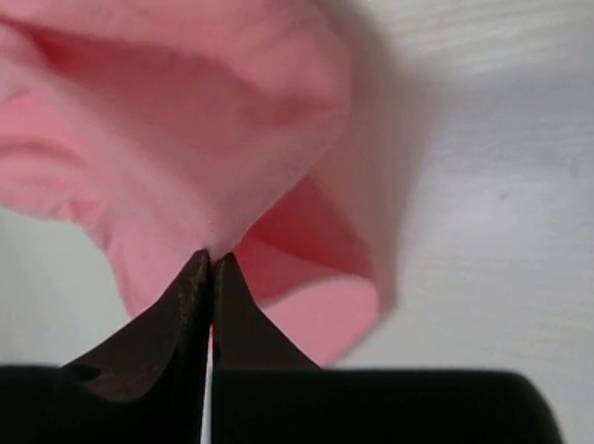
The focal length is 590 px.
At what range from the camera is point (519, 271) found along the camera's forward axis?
0.20 meters

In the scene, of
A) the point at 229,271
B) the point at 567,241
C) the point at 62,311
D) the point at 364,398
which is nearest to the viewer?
the point at 364,398

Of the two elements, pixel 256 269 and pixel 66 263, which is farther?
pixel 66 263

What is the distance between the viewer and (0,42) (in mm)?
264

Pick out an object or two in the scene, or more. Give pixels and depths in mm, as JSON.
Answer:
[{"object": "pink t-shirt", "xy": [120, 75], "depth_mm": 237}]

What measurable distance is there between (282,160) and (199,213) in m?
0.05

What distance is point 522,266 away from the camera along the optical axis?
195mm

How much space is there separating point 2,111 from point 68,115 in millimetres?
76

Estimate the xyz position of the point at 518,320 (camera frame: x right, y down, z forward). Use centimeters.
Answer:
(7.4, 3.3, 20.7)

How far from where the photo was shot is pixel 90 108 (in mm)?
245

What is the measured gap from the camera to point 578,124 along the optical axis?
0.528ft

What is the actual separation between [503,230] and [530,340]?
44mm

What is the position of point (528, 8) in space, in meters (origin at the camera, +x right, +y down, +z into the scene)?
(0.058, -0.054, 0.151)

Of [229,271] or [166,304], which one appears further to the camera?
[229,271]

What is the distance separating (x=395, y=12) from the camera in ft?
0.56

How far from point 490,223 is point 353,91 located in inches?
2.36

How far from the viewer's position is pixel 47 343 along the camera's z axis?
0.49 meters

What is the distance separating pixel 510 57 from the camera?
16.0cm
